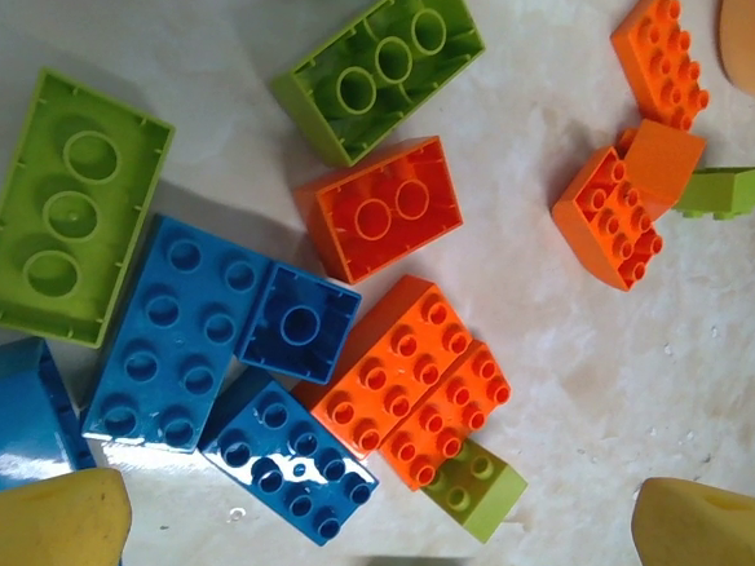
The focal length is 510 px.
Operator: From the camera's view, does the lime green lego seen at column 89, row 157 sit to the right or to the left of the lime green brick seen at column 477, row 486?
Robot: left
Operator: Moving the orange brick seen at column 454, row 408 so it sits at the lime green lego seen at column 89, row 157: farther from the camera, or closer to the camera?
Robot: closer
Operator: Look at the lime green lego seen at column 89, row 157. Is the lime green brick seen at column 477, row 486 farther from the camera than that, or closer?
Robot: farther
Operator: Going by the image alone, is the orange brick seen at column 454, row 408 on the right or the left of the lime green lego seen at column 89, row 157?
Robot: right
